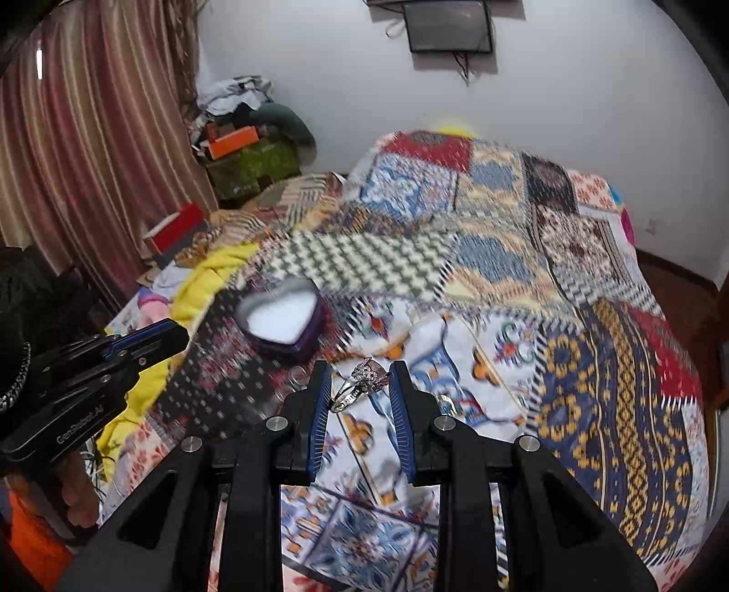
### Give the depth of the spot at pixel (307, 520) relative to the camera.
The depth of the spot at pixel (307, 520) is 6.5 inches.

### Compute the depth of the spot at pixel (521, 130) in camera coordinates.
The distance between the lens and the spot at pixel (521, 130) is 40.0 inches.

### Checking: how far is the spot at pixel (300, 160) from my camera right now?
Relative to the camera, the spot at pixel (300, 160) sits at a depth of 68.1 inches.

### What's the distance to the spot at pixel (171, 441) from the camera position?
From the lens, the spot at pixel (171, 441) is about 9.5 inches away.

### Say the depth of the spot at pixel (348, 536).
The spot at pixel (348, 536) lies at roughly 6.0 inches from the camera.

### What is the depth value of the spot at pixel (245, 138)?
Seen from the camera, the spot at pixel (245, 138) lies at a depth of 49.7 inches.

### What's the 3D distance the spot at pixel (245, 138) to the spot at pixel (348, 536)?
The straight-line distance between the spot at pixel (245, 138) and the spot at pixel (348, 536) is 64.7 inches.

